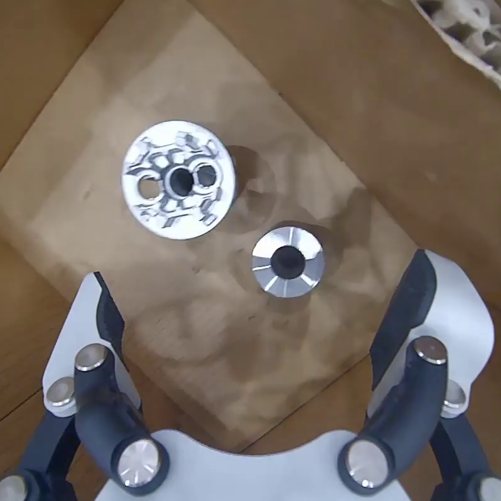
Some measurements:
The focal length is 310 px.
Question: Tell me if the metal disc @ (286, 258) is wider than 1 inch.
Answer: Yes

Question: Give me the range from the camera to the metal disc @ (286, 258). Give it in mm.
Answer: 167 millimeters

